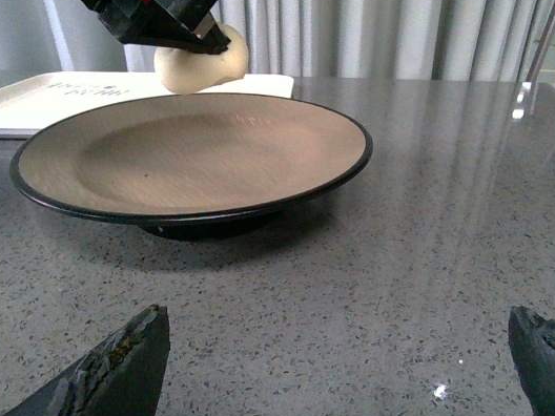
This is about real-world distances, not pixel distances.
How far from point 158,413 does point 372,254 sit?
145 mm

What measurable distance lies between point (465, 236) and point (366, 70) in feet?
1.69

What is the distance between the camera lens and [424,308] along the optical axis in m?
0.20

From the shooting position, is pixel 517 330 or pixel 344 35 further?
pixel 344 35

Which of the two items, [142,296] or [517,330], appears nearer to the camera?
[517,330]

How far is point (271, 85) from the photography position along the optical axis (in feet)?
2.03

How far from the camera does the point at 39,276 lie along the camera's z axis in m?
0.23

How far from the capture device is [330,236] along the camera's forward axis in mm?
264

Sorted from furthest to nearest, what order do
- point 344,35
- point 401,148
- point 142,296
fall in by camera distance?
point 344,35, point 401,148, point 142,296

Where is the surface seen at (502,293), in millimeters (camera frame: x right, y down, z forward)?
(119, 45, 212)

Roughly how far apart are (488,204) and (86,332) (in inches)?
10.76

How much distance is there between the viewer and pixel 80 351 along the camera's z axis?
0.18m

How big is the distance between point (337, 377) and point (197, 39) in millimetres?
249

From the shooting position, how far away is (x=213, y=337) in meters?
0.19

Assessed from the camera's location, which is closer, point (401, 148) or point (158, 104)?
point (158, 104)

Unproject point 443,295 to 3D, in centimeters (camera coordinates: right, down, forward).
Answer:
(8.6, 4.6, 21.2)

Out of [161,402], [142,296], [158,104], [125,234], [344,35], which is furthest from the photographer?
[344,35]

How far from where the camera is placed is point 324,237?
264 millimetres

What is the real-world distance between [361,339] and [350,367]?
0.02 metres

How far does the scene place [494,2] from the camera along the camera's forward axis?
635mm

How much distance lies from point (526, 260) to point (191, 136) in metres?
0.27

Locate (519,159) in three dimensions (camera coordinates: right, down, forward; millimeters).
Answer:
(226, -46, 381)

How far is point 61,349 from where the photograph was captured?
18.6 centimetres
